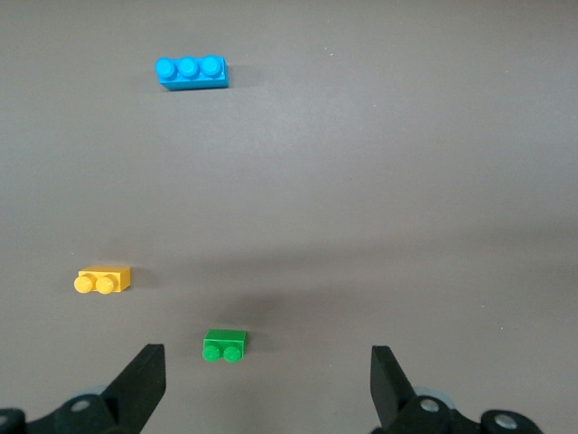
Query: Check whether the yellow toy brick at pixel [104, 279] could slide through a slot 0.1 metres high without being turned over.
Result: yes
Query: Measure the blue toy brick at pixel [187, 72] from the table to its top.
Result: roughly 0.053 metres
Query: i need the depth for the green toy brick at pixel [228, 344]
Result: roughly 0.542 metres
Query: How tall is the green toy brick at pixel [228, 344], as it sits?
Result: roughly 0.054 metres
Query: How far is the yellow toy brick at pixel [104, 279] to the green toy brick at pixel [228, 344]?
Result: roughly 0.209 metres
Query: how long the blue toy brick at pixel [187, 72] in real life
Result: roughly 0.096 metres
